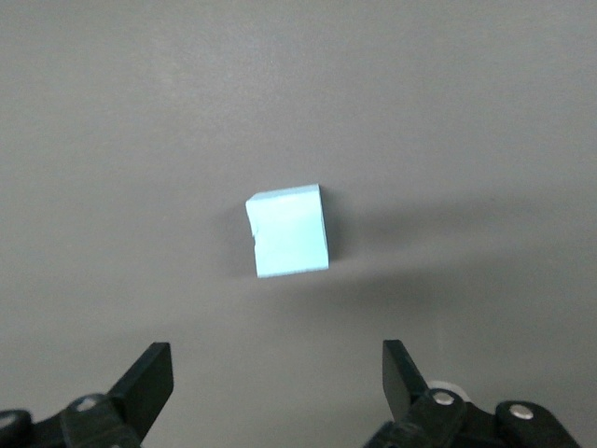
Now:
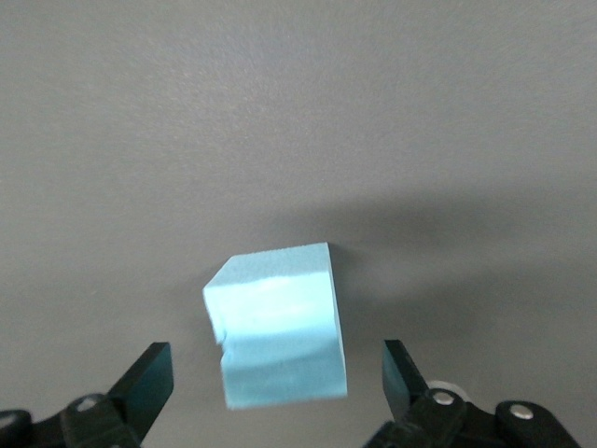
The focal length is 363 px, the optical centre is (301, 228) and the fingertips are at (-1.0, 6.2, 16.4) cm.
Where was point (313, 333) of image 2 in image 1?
[309, 229]
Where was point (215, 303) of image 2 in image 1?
[252, 210]
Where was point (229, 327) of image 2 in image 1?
[260, 226]
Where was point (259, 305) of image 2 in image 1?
[277, 212]
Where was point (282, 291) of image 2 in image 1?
[291, 204]
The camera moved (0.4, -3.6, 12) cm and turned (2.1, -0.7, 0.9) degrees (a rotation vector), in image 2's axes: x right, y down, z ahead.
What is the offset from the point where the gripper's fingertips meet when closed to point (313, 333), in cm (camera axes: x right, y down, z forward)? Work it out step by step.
Match in image 1: (309, 229)
Lens distortion: small
With the camera's turn undone = (309, 229) rotated by (-2.1, 0.7, -0.9) degrees = (314, 242)
Shift in y = 242 − 333 = -91 px
Pixels from centre = 242 − 228 = 14 px
Depth = (focal length × move down − pixels from centre × move ahead) / shift = (363 × (-3.6) − 14 × 12) / (-91) = (-1306.8 − 168) / (-91) = -1474.8 / (-91) = 16.2 cm
Right of the camera = (x − centre x) × depth / focal length = (313 − 301) × 16.2 / 363 = 0.5 cm
Down from the camera = (y − centre y) × depth / focal length = (333 − 228) × 16.2 / 363 = 4.7 cm
From the fingertips = (right, down, depth) − fingertips = (0.5, 4.7, 16.2) − (-1.0, 6.2, 16.4) = (1.5, -1.5, -0.2) cm
Between the fingers? maybe
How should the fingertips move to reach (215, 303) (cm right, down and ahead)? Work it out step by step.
Match in image 1: (252, 210)
Lens distortion: small
With the camera's turn undone = (252, 210) rotated by (-2.1, 0.7, -0.9) degrees = (256, 224)
Shift in y = 224 − 303 = -79 px
Pixels from centre = 224 − 228 = -4 px
Depth = (focal length × move down − pixels from centre × move ahead) / shift = (363 × (-3.6) − (-4) × 12) / (-79) = (-1306.8 − (-48)) / (-79) = -1258.8 / (-79) = 15.9 cm
Right of the camera = (x − centre x) × depth / focal length = (215 − 301) × 15.9 / 363 = -3.8 cm
Down from the camera = (y − centre y) × depth / focal length = (303 − 228) × 15.9 / 363 = 3.3 cm
From the fingertips = (right, down, depth) − fingertips = (-3.8, 3.3, 15.9) − (-1.0, 6.2, 16.4) = (-2.8, -2.9, -0.5) cm
Between the fingers? no
